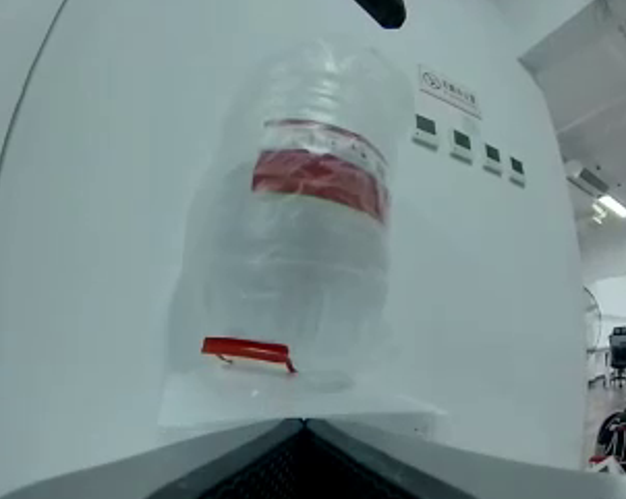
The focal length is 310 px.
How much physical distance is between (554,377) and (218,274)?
42.58 inches

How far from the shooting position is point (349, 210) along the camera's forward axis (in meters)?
0.36

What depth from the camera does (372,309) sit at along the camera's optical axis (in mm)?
369

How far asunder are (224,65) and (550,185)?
1237 mm

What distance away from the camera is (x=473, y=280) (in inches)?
30.16

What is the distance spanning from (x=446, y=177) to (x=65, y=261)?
902mm

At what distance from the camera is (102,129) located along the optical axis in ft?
1.69

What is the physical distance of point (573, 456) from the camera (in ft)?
2.59

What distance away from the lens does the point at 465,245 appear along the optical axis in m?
0.79

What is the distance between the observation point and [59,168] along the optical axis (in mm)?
468

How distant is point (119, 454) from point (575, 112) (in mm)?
5105

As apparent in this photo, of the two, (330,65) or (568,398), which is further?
(568,398)

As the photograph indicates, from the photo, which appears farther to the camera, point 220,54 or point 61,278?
point 220,54

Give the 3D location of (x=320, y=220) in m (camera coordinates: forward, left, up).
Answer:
(0.344, -0.008, 0.032)

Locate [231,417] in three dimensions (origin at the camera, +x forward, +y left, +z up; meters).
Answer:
(0.233, 0.068, -0.139)

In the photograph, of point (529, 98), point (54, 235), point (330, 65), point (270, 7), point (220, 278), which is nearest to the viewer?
point (220, 278)

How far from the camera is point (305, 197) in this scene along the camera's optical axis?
1.135ft

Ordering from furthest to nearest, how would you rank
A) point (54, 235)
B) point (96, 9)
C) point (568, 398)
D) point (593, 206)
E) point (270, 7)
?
point (593, 206) > point (568, 398) > point (270, 7) > point (96, 9) > point (54, 235)

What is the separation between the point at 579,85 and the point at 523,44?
8.785ft

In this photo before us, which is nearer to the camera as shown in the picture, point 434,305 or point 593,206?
point 434,305

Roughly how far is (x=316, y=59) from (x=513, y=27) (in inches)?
68.54

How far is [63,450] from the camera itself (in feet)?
1.18

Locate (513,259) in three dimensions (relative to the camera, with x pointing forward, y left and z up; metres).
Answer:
(0.853, -0.608, -0.027)
